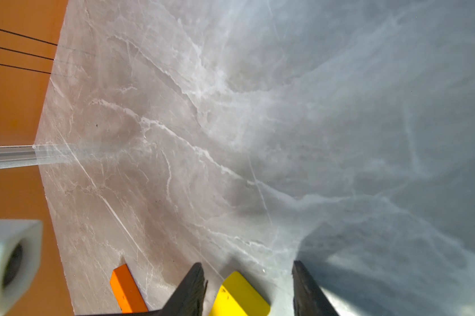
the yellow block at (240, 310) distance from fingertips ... 2.8 cm.
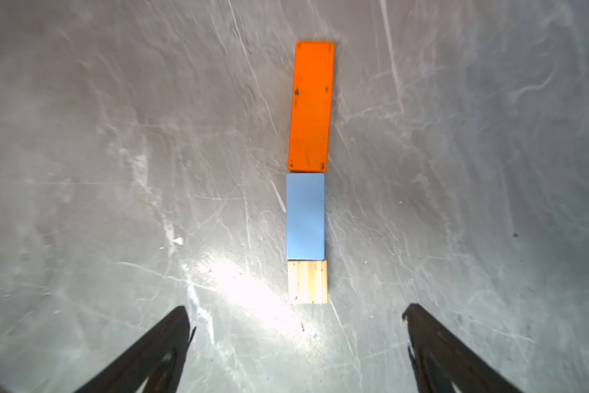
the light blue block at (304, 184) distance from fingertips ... 8.8 cm.
